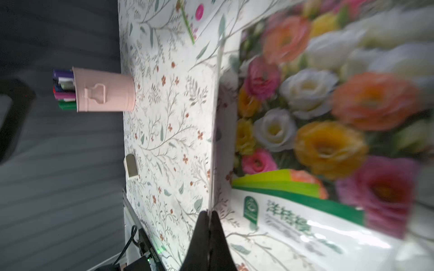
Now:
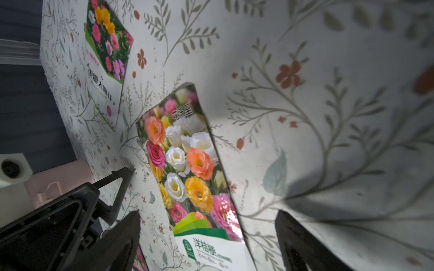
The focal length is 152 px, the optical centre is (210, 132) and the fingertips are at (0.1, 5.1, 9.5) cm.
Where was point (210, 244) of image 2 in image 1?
[305, 217]
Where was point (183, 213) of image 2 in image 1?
[268, 166]
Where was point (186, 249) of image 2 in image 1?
[246, 208]
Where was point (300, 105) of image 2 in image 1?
out of view
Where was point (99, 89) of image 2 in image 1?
out of view
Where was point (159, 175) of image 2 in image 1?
[250, 109]
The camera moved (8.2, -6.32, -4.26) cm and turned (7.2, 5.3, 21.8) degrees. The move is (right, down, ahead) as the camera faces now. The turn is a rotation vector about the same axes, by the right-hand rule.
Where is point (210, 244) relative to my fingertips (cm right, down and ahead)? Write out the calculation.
Match in image 1: (305, 217)
Lens distortion: small
Corrected for the turn = (305, 217) rotated by (-7.2, -5.3, -21.8) degrees = (320, 197)
Shift in x = 320 - 210 = 110 px
Pixels from centre = 320 - 210 = 110 px
Depth = (focal length * move right - pixels from centre * move ahead) / shift = (152 * 8.2 - 110 * (-4.26)) / 110 = (1246.4 - (-468.6)) / 110 = 1715 / 110 = 15.6 cm
Right of the camera ~ 0.1 cm
Down from the camera ~ 10.6 cm
From the fingertips = (right, down, depth) - fingertips = (0.1, 10.6, 15.6) - (0.1, 5.1, 9.5) = (0.0, 5.5, 6.1) cm
Would the fingertips close on that exact spot? no
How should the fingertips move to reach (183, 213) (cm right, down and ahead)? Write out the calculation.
Match in image 1: (268, 166)
Lens distortion: small
Corrected for the turn = (268, 166) rotated by (-7.2, -5.3, -21.8) degrees = (266, 163)
Shift in x = 266 - 183 = 83 px
Pixels from centre = 266 - 210 = 56 px
Depth = (focal length * move right - pixels from centre * move ahead) / shift = (152 * 8.2 - 56 * (-4.26)) / 83 = (1246.4 - (-238.56)) / 83 = 1484.96 / 83 = 17.9 cm
Right of the camera ~ -3.2 cm
Down from the camera ~ 8.9 cm
From the fingertips = (right, down, depth) - fingertips = (-3.2, 8.9, 17.9) - (0.1, 5.1, 9.5) = (-3.3, 3.8, 8.4) cm
Would the fingertips close on that exact spot? no
